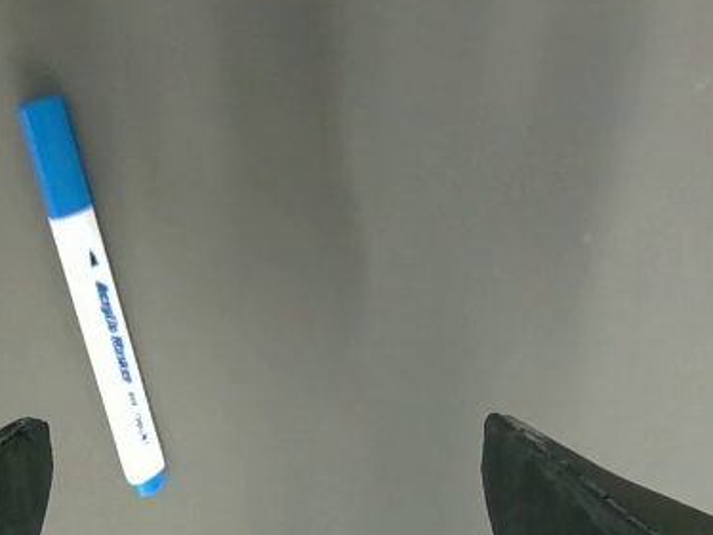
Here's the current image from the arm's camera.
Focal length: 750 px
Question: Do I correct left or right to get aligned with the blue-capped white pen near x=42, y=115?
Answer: left

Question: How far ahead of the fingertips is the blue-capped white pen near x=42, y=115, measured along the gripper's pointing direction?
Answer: approx. 83 millimetres

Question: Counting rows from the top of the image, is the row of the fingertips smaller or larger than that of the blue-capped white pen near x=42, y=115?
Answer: larger

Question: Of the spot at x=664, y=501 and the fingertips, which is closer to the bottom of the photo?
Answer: the spot at x=664, y=501

